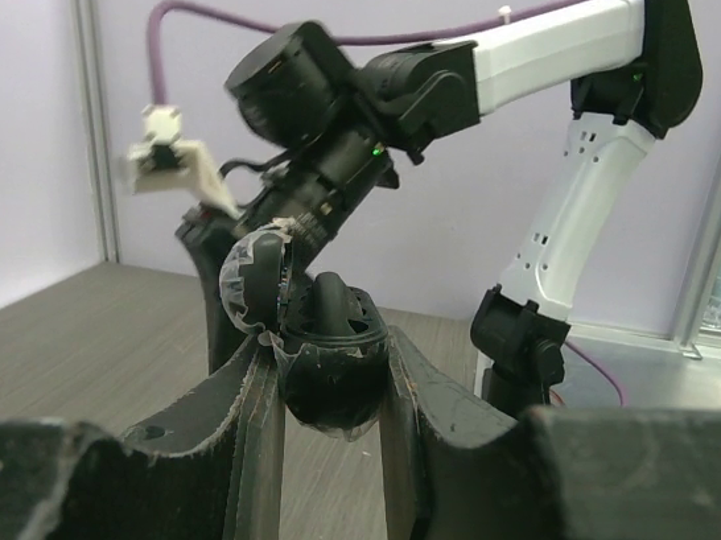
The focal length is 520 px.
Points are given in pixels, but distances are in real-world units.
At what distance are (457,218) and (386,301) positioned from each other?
0.616 ft

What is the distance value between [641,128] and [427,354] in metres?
0.38

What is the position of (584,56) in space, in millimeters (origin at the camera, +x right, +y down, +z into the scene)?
(173, -166, 404)

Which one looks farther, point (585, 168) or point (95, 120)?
point (95, 120)

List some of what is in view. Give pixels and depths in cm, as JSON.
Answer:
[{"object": "black charging case", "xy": [332, 387], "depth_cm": 9.9}]

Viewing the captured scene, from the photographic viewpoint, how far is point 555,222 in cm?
49.1

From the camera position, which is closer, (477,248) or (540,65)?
(540,65)

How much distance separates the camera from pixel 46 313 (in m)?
0.77

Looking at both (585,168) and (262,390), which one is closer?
(262,390)

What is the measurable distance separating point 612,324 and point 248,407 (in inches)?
33.35

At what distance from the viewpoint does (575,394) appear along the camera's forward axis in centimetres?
64.1

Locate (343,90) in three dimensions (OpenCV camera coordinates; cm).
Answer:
(-1.0, -11.2, 32.2)

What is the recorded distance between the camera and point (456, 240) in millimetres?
835

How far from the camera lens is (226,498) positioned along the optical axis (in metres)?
0.06

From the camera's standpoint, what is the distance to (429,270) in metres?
0.86

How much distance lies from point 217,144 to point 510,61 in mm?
627

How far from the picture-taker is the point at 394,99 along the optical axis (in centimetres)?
33.4

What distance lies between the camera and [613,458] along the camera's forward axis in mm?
33
